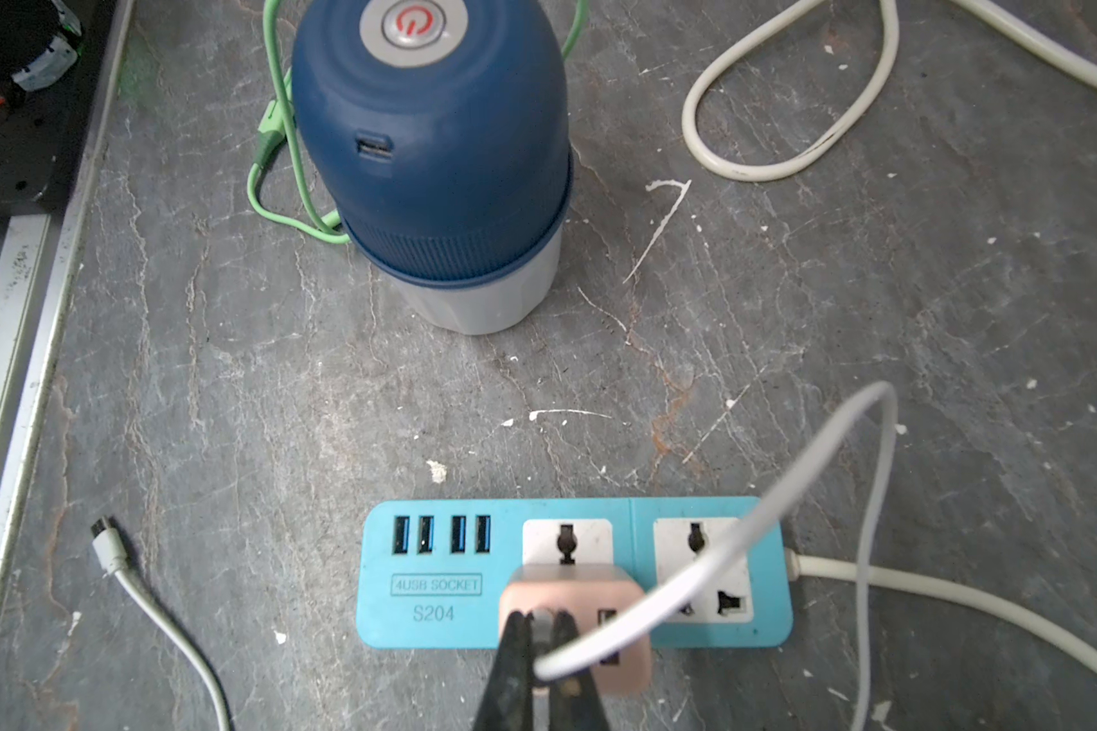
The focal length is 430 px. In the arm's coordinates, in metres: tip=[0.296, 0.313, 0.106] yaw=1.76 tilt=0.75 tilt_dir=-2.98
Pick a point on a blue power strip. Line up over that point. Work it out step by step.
Blue power strip: at (439, 550)
Going straight down, the gripper lands at: (545, 579)
Error right in the image ≈ -0.040 m
Error up in the image ≈ 0.013 m
Image right, in the arm's axes = (cos(yaw), sin(yaw)) = (cos(1.76), sin(1.76)) = (-0.188, 0.982)
Image up, in the arm's axes = (-sin(yaw), cos(yaw)) = (-0.982, -0.188)
Move = error right * image right + error up * image up = -0.040 * (-0.188, 0.982) + 0.013 * (-0.982, -0.188) = (-0.005, -0.042) m
Goal = tip + move = (0.296, 0.313) + (-0.005, -0.042) = (0.291, 0.271) m
Distance to move = sqrt((-0.005)^2 + (-0.042)^2) = 0.042 m
Lined up before moving (within 0.02 m)? 0.042 >= 0.02, so no
